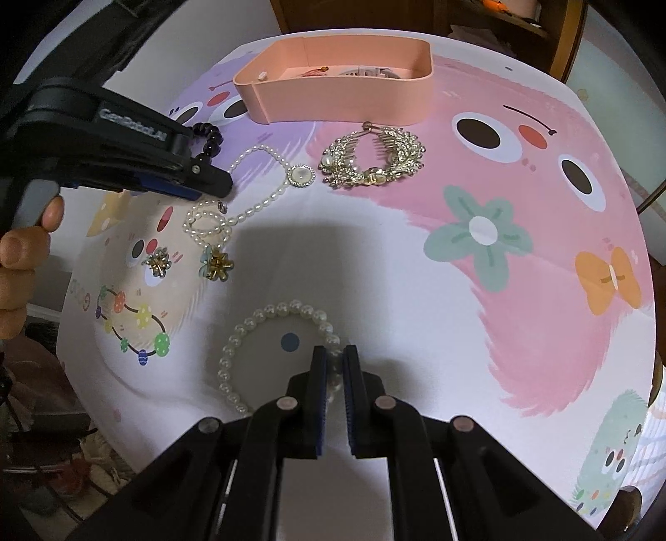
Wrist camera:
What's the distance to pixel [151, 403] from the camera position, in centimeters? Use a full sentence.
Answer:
In camera coordinates, pixel [151, 403] has a depth of 13.8 centimeters.
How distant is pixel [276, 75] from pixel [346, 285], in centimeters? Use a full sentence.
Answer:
Going straight from pixel [346, 285] to pixel [276, 75] covers 27.1 centimeters.
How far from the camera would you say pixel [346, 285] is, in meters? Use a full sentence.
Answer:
The z-distance from the camera to pixel [346, 285] is 0.142 meters.
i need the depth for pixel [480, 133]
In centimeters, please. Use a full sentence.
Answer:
Pixel [480, 133] is at a depth of 16.3 centimeters.
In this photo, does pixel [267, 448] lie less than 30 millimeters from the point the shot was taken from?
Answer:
Nope
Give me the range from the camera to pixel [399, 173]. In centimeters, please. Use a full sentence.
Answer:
The camera is separated from pixel [399, 173] by 14.6 centimeters.
